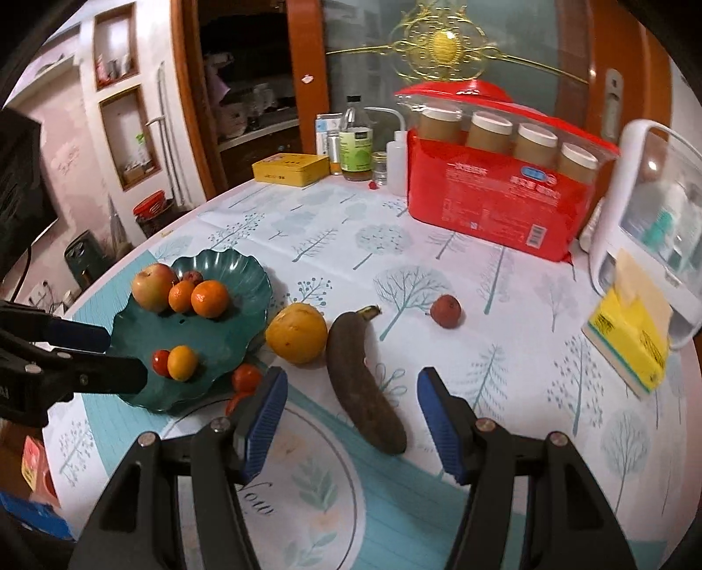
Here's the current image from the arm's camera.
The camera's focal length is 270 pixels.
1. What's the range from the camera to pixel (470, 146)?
288 millimeters.
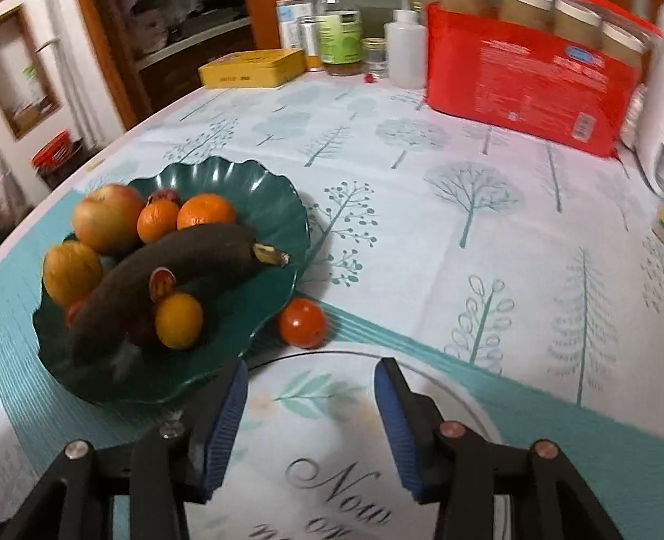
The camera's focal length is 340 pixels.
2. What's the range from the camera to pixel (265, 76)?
487 millimeters.
